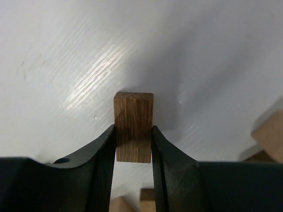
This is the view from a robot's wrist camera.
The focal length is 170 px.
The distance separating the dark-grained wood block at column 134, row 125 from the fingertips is 17 millimeters.
